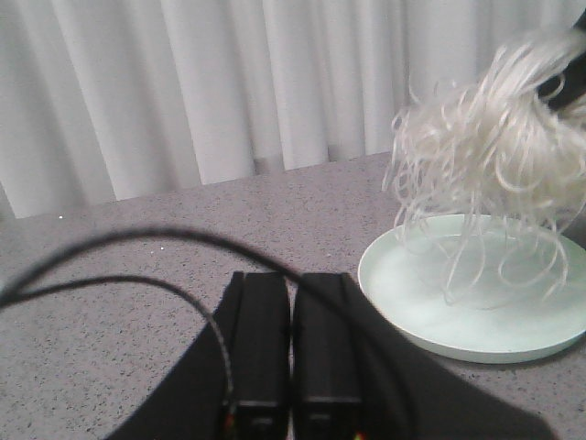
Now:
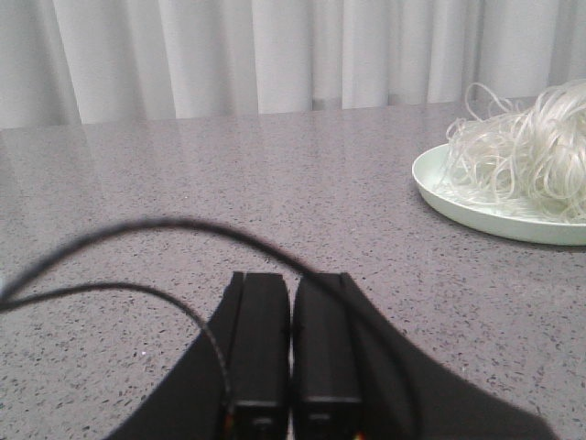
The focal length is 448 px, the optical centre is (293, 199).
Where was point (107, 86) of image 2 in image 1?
[37, 174]
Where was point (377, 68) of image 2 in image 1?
[314, 126]
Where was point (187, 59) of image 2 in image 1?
[119, 140]
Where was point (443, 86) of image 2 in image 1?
[379, 137]
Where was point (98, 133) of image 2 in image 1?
[33, 229]
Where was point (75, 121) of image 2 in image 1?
[7, 212]
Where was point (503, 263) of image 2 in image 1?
hidden
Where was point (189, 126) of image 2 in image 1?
[130, 208]
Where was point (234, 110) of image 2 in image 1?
[176, 180]
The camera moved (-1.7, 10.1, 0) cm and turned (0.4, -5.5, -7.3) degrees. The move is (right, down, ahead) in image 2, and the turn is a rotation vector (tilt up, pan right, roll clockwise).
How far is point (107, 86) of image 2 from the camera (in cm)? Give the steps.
Match in image 1: (37, 174)
Lens distortion: small
With the camera's turn undone = (37, 174) rotated by (-0.4, 5.5, 7.3) degrees = (96, 150)
Parallax in y = 150 - 86 = 64 px
Pixels from centre = 150 - 199 = -49 px
Depth = (focal length × move down - pixels from centre × move ahead) / parallax = (448 × 10.1 - (-49) × 0) / 64 = (4524.8 - 0) / 64 = 4524.8 / 64 = 70.7 cm
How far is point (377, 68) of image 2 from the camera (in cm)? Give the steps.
Match in image 1: (314, 126)
Lens distortion: small
With the camera's turn undone = (314, 126) rotated by (-0.4, 5.5, 7.3) degrees = (366, 135)
Parallax in y = 135 - 68 = 67 px
Pixels from centre = 135 - 199 = -64 px
Depth = (focal length × move down - pixels from centre × move ahead) / parallax = (448 × 10.1 - (-64) × 0) / 67 = (4524.8 - 0) / 67 = 4524.8 / 67 = 67.5 cm
